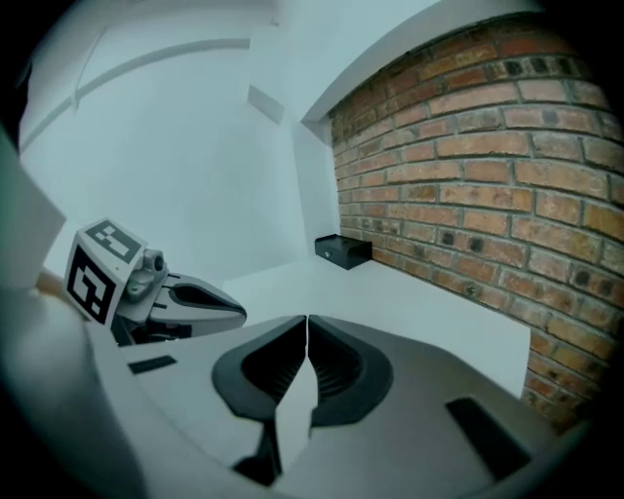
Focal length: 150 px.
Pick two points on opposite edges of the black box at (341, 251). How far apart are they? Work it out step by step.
Actual size ≈ 26.2 cm
Edges: (315, 246), (371, 258)
Size in the image = √((371 − 315)² + (258 − 246)²) = 57 px
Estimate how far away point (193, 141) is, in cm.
50.6
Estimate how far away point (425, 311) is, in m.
0.289
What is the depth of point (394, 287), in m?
0.400
